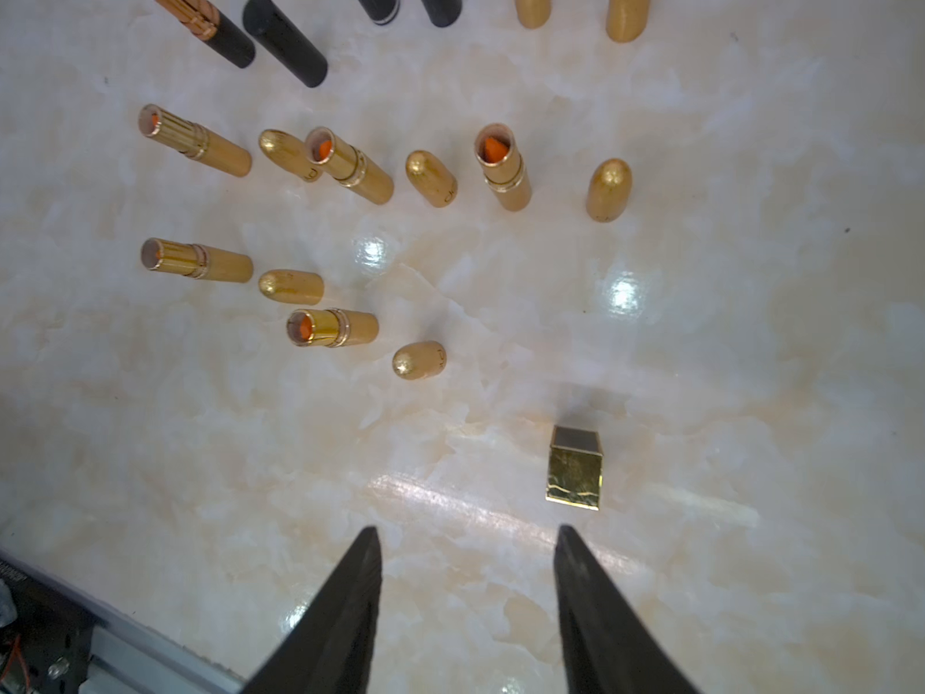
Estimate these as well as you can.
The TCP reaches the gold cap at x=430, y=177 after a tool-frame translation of 1.9 cm to the left, 6.6 cm up and 14.2 cm forward.
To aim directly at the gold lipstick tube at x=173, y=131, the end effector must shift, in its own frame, up.
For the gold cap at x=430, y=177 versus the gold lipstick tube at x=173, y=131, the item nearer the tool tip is the gold cap.
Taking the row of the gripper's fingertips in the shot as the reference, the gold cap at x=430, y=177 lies above it.
